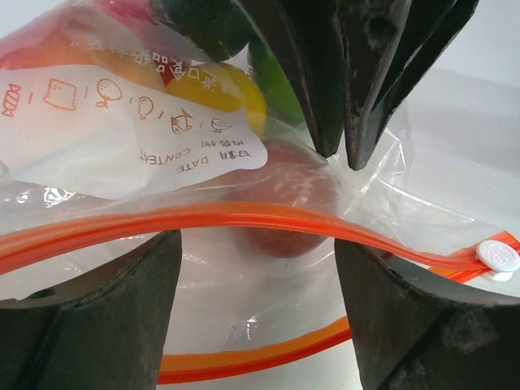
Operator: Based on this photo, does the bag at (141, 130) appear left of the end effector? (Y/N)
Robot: Y
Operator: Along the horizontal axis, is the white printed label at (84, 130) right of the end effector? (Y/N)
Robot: N
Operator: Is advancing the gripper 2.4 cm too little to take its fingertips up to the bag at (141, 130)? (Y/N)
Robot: N
